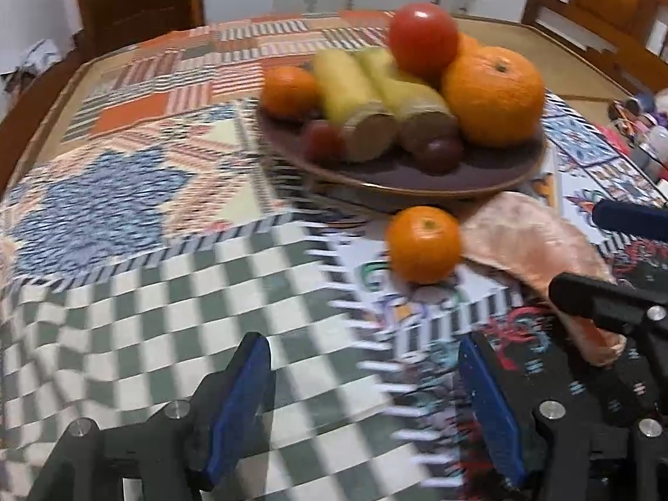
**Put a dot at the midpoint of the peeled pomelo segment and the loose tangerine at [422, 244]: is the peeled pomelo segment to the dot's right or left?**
right

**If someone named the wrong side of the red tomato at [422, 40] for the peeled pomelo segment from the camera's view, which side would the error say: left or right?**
left

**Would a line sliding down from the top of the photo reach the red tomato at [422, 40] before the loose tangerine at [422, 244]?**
yes

